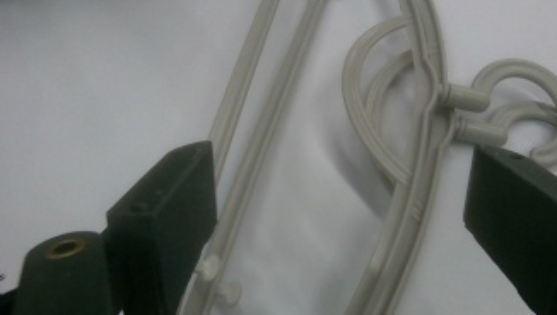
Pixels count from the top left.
Tell me if the spot at (245, 226) is beyond 3 inches from the camera.
Yes.
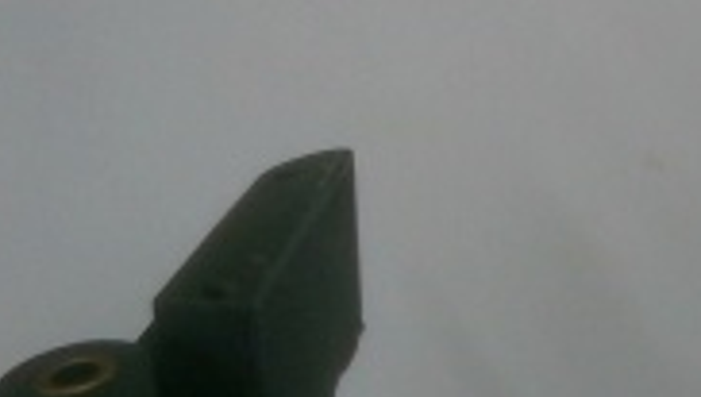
Tell me if the spot at (259, 329) is beyond 6 inches from the camera.
No.
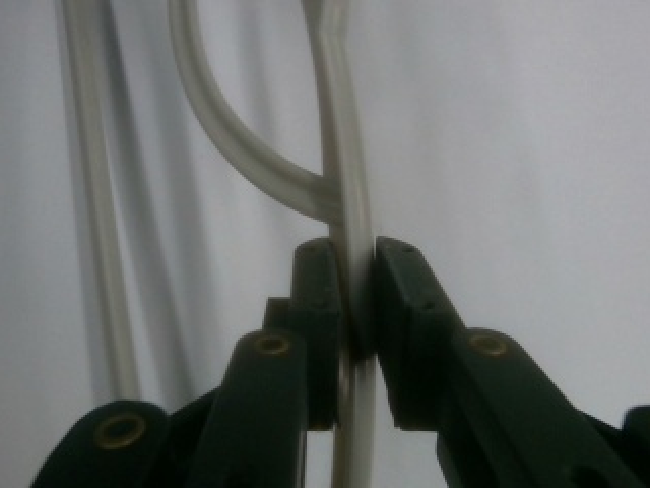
Tell me if the spot at (567, 104) is beyond 8 inches from the camera.
Yes.
